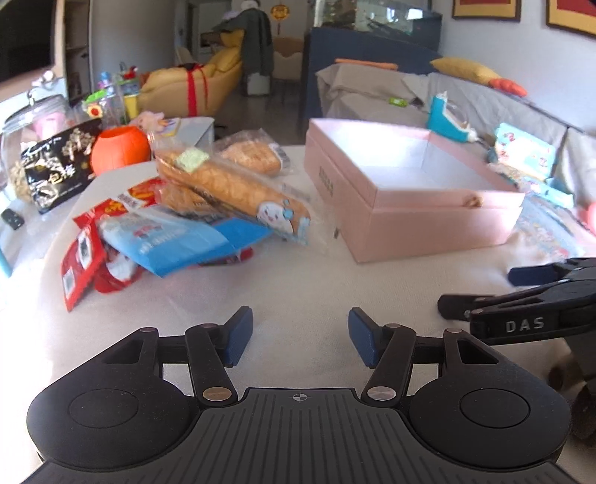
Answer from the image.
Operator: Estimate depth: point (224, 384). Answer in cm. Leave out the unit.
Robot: 6.4
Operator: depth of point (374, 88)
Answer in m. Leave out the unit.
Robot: 1.464
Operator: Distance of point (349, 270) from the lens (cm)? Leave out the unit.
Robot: 21.6
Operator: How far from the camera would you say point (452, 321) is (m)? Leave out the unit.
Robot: 0.179
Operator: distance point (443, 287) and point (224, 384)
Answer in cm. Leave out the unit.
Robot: 19.7
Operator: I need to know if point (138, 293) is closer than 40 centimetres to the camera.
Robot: yes
